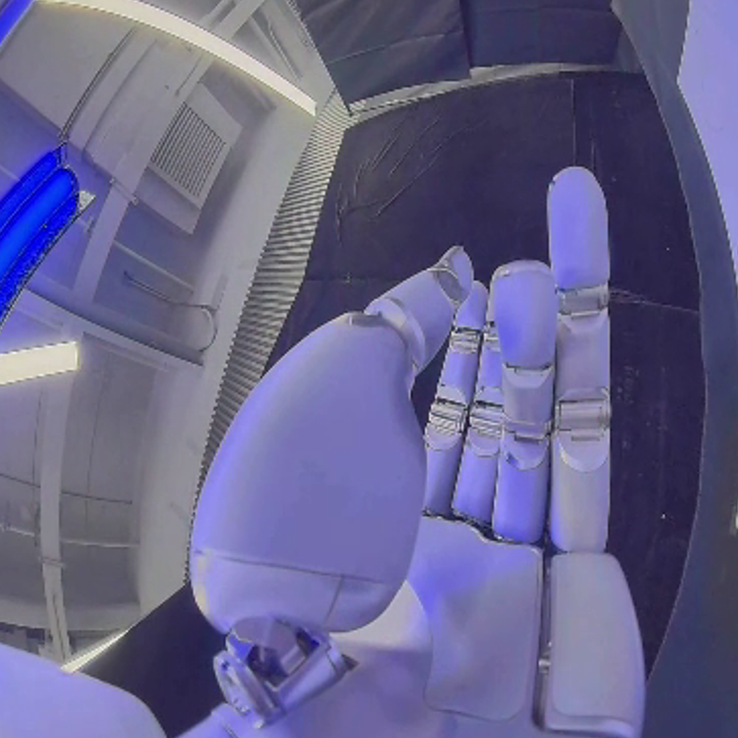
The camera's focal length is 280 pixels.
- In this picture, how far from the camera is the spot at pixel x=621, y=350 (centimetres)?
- 54.0 cm
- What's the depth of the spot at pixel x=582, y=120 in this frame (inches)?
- 24.0 in
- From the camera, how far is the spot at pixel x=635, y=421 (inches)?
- 18.9 in
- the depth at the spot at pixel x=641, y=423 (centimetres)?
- 46.9 cm
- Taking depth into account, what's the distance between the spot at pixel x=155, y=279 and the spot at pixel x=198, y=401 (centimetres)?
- 82.5 cm
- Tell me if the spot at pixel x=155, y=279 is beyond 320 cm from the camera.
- no
